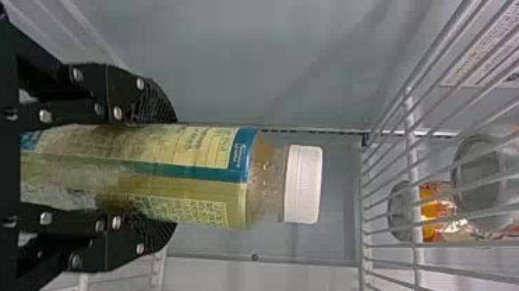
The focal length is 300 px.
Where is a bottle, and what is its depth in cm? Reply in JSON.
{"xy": [207, 176], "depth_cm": 13.2}
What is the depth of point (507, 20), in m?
0.23
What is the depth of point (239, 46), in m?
0.27
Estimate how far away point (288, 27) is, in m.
0.24
